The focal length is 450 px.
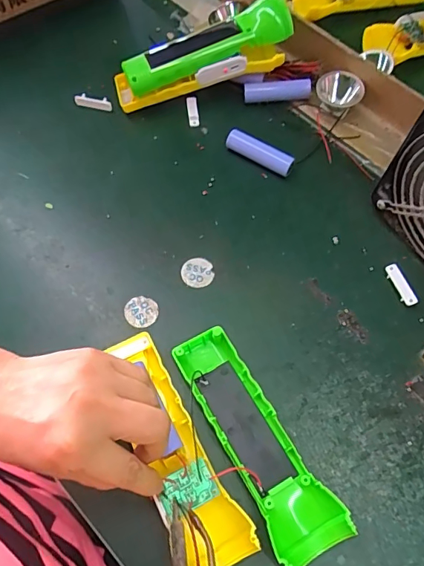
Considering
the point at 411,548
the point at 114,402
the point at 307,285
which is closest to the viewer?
the point at 114,402

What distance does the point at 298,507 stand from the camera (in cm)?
29.9

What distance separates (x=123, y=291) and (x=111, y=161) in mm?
134

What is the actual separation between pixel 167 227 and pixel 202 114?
0.136m

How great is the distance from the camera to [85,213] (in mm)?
399

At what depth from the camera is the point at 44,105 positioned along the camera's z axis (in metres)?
0.451

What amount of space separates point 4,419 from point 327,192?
32.0 cm

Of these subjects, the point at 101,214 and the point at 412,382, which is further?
the point at 101,214

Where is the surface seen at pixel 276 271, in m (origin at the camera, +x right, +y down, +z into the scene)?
(0.055, -0.010, 0.379)

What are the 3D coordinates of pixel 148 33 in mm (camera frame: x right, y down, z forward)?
(-69, -273, 492)

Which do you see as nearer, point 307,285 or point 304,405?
point 304,405

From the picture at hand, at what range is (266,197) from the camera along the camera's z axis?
411 mm

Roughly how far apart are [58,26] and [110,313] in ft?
1.125

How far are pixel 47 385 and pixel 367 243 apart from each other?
0.282 m

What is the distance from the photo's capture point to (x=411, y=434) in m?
0.326

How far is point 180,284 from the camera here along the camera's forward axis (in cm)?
37.3

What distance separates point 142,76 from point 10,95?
14.5cm

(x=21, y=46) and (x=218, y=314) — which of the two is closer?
(x=218, y=314)

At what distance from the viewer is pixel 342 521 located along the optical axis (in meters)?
0.284

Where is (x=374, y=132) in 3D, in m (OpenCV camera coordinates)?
(0.158, -0.146, 0.436)

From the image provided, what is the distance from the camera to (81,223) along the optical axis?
39.6cm

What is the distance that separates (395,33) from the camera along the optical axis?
0.486 m

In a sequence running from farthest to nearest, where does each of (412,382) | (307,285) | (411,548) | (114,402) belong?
(307,285), (412,382), (411,548), (114,402)
